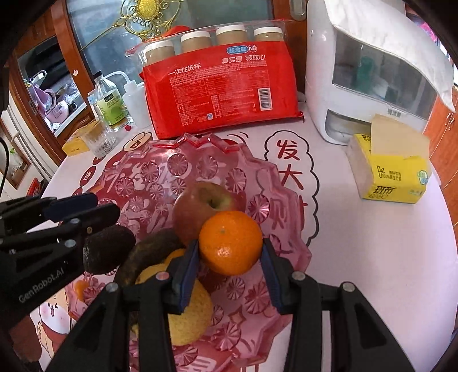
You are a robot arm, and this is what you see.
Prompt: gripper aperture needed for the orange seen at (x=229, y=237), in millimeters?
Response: The orange seen at (x=229, y=237): about 40 mm.

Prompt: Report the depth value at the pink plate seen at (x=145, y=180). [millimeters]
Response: That's 223 mm.

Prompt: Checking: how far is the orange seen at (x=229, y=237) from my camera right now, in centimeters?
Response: The orange seen at (x=229, y=237) sits about 10.2 cm away.

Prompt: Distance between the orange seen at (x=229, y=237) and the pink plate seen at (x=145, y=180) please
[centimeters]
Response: I'd say 17.5 cm.

